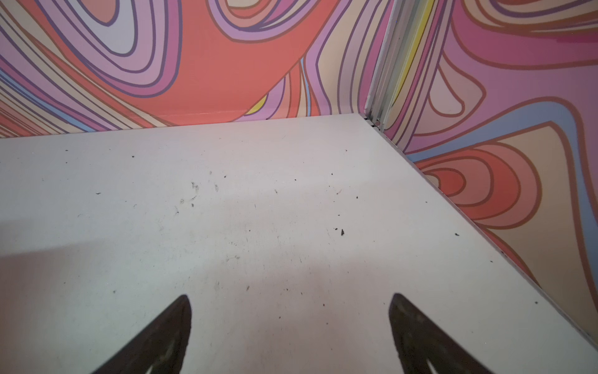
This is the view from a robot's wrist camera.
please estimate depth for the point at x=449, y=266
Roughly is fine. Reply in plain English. The camera is separated from the point at x=449, y=266 by 20 centimetres.
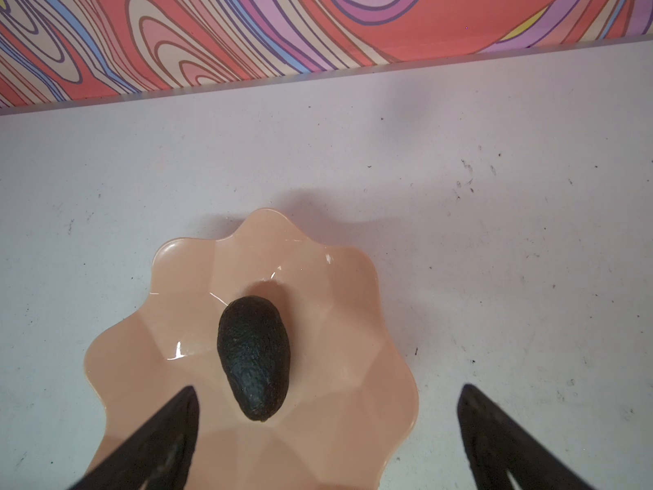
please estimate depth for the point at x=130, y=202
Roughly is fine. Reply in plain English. The camera is separated from the point at x=130, y=202 by 36 centimetres.
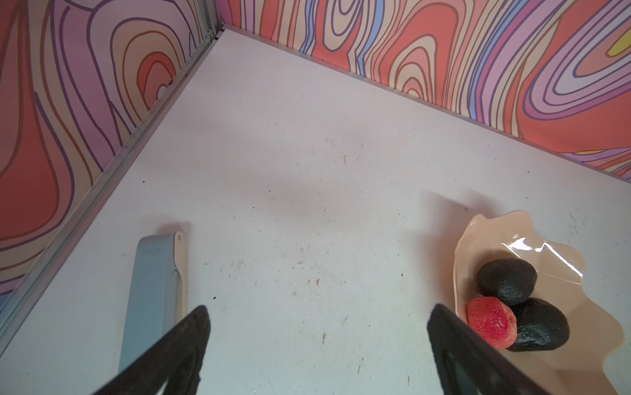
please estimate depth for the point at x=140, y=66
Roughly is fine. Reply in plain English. The camera is separated from the point at x=140, y=66 by 37 centimetres.
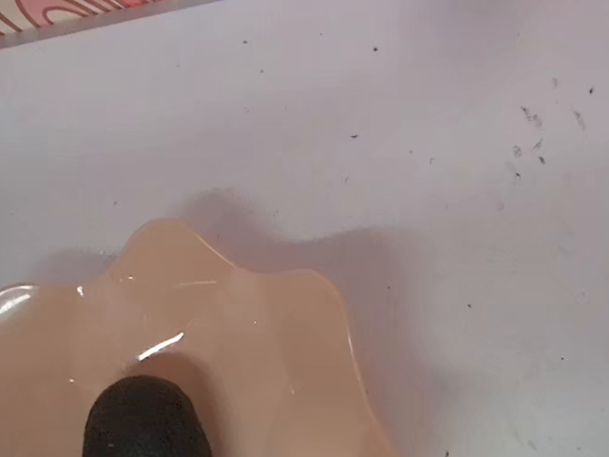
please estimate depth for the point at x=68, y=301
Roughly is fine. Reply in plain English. The camera is separated from the point at x=68, y=301 by 33 centimetres.
